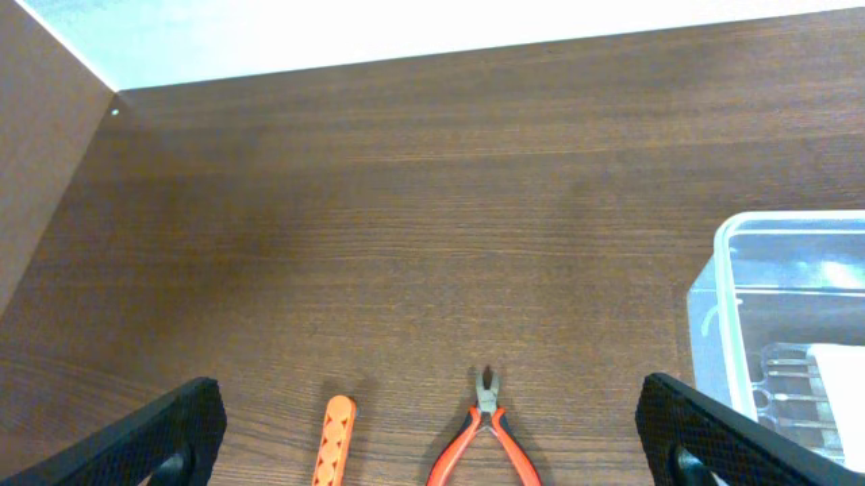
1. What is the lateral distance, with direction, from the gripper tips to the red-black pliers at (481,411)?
Right: 3.4 centimeters
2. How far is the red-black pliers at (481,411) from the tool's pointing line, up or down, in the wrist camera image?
Down: 17.5 centimeters
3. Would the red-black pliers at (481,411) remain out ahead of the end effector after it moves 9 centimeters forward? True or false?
True
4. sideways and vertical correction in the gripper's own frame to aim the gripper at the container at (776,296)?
Right: 24.8 centimeters; down: 10.1 centimeters
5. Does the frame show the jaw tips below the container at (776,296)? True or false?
True
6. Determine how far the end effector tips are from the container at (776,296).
33.2 centimeters
